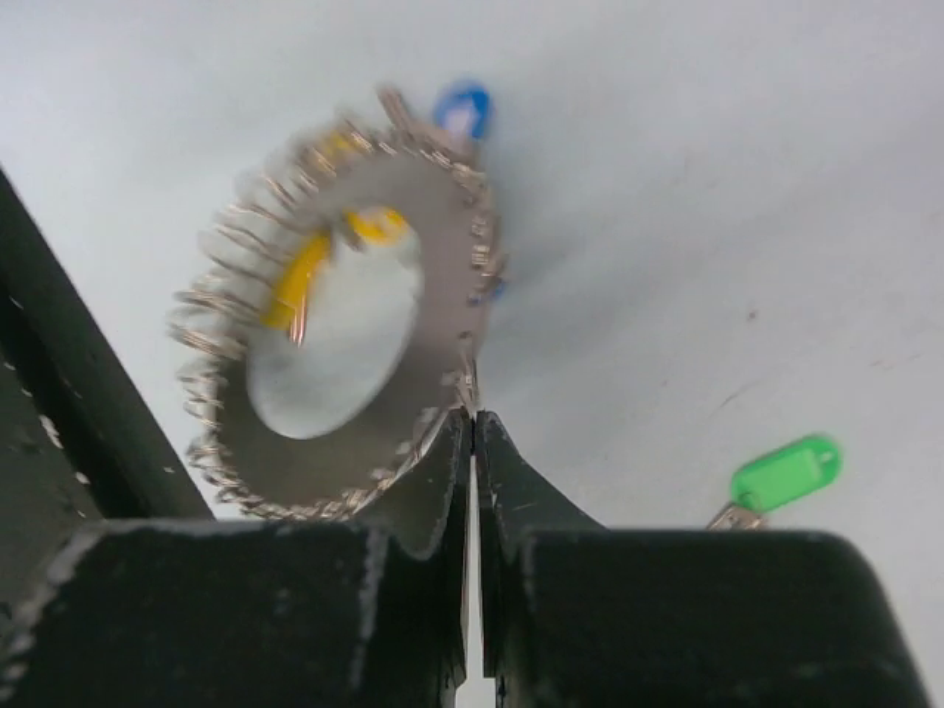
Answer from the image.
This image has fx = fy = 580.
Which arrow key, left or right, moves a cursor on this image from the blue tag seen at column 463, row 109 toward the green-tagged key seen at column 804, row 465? right
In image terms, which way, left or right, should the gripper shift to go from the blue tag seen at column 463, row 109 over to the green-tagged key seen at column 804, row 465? right
